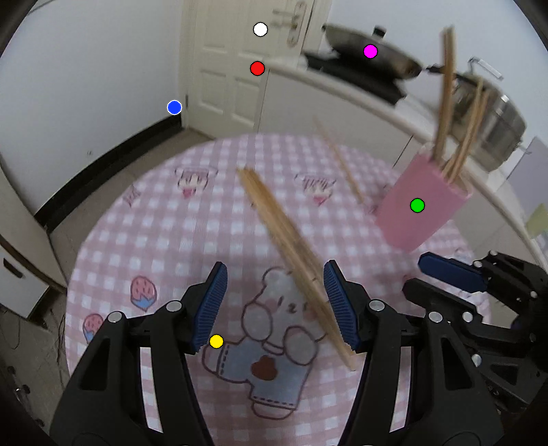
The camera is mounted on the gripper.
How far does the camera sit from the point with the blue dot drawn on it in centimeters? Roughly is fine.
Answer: 137
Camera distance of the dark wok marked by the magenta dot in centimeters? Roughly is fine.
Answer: 38
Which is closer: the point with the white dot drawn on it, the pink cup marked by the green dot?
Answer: pink cup marked by the green dot
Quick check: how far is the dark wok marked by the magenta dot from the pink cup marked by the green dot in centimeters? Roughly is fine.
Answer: 45
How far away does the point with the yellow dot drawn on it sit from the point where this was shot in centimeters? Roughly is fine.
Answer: 14
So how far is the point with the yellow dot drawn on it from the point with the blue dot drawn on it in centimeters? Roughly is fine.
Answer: 170
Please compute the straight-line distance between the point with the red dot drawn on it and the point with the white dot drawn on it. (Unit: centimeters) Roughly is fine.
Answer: 23
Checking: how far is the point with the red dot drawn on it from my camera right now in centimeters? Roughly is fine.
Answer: 94
